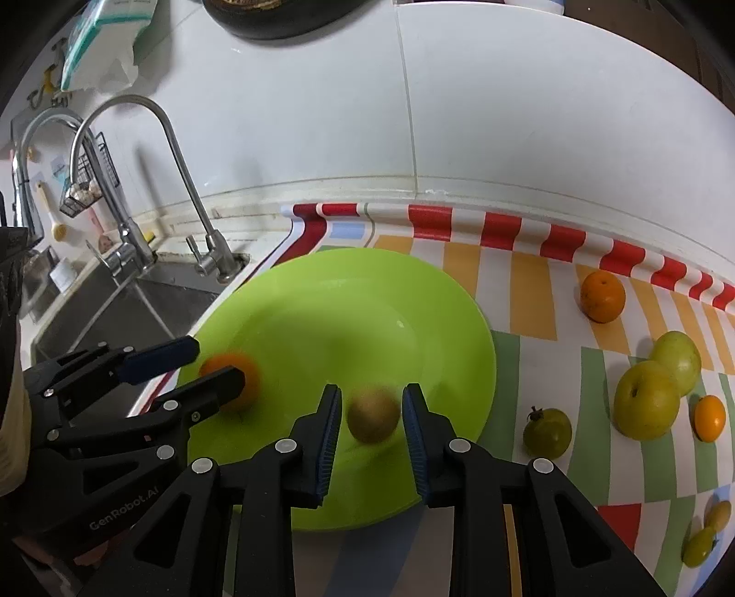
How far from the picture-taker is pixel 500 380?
0.533ft

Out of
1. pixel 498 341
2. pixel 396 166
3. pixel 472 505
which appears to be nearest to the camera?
pixel 472 505

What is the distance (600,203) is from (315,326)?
293 mm

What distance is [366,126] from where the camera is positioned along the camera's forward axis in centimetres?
23.4

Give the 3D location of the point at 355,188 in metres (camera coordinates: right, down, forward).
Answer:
(-0.017, -0.139, 0.288)

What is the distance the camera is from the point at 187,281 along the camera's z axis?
34.0 centimetres

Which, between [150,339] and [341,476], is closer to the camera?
[341,476]

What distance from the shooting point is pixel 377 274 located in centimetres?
23.0

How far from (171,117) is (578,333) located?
0.57 meters

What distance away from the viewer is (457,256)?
10.13 inches

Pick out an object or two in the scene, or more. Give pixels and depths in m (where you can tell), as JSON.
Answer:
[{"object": "smaller round fruit", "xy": [373, 416], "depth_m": 0.105}, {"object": "orange", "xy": [250, 391]}, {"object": "plate", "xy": [441, 322], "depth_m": 0.186}, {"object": "tabletop", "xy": [528, 276], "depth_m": 0.225}]

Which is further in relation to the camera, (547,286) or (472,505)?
(547,286)

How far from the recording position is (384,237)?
294mm

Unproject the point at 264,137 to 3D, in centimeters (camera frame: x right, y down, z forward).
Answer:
(-12.7, -21.3, 27.1)

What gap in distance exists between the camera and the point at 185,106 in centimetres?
25.1

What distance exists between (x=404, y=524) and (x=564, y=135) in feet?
1.02

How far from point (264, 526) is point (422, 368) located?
13.7cm

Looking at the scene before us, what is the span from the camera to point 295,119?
0.25 metres
